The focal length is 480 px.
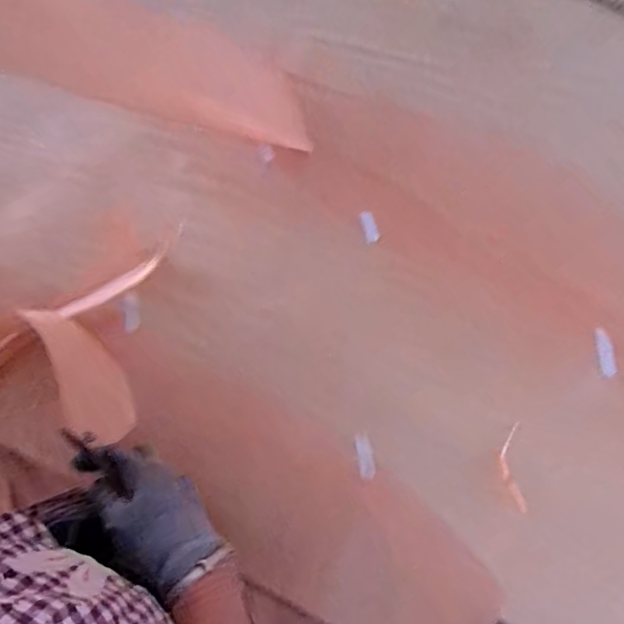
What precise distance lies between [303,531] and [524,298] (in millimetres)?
336

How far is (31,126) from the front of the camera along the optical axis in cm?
57.8

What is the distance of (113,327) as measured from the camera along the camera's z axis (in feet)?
1.677

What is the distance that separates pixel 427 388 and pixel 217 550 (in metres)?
0.257

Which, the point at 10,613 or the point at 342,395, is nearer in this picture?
the point at 10,613

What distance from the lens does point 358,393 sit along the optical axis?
50.1 centimetres

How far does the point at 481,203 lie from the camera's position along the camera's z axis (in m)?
0.556

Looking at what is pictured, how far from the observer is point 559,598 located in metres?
0.443

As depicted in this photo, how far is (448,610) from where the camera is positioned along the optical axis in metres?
0.444

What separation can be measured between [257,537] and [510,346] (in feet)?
1.060

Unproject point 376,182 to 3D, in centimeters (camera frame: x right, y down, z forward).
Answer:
(7.6, -15.2, 56.5)

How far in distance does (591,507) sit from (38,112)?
2.474 feet

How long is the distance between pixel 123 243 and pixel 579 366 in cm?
50.3

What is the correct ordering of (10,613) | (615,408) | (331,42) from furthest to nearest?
(331,42), (615,408), (10,613)

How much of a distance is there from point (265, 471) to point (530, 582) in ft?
0.880

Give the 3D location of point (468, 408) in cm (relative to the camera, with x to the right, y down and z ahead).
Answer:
(15.8, 9.8, 48.5)

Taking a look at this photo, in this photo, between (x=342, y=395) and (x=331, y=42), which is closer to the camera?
(x=342, y=395)

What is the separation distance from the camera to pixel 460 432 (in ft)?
1.572

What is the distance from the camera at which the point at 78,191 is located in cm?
56.1

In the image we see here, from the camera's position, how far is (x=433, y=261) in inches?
20.90

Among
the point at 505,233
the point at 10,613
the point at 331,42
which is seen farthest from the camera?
the point at 331,42

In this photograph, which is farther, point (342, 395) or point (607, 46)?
point (607, 46)

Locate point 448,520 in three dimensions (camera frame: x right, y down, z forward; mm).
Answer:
(133, 202, 465)
